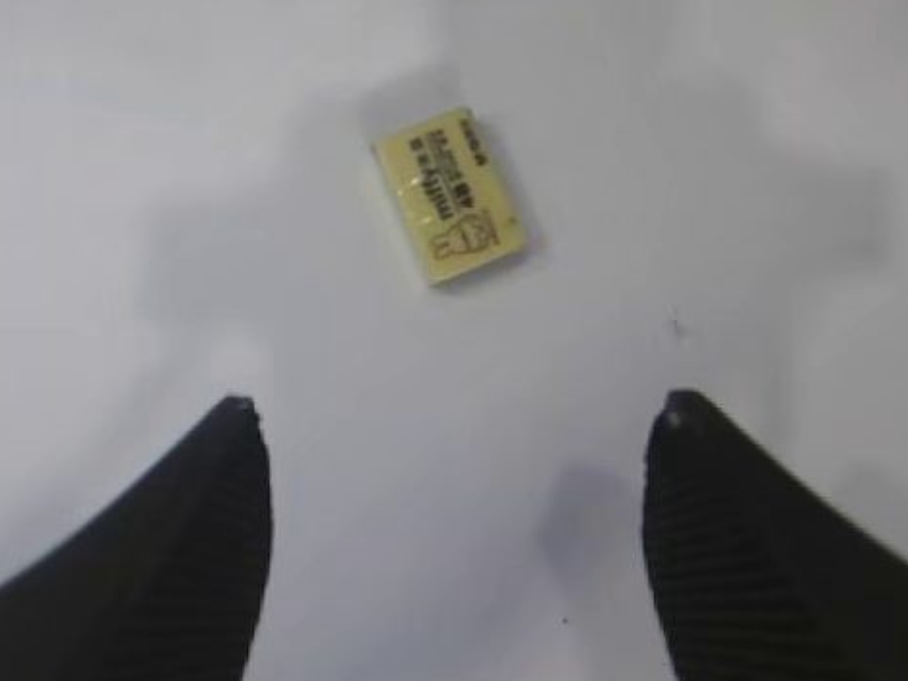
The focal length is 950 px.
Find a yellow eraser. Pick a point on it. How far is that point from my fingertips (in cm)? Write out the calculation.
Where the fingertips would meet: pixel (454, 419), depth: about 12.1 cm
Yellow eraser: pixel (453, 196), depth: about 19.5 cm
Ahead = object depth - fingertip depth = 19.5 - 12.1 = 7.4 cm
Right of the fingertips: about -0.1 cm
Down from the fingertips: about -3.0 cm
Straight-line distance = sqrt(ahead^2 + right^2 + down^2) = sqrt(7.4^2 + (-0.1)^2 + (-3.0)^2) = 8.0 cm
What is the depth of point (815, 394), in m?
0.211
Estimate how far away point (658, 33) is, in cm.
21.7
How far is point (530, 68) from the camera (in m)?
0.212
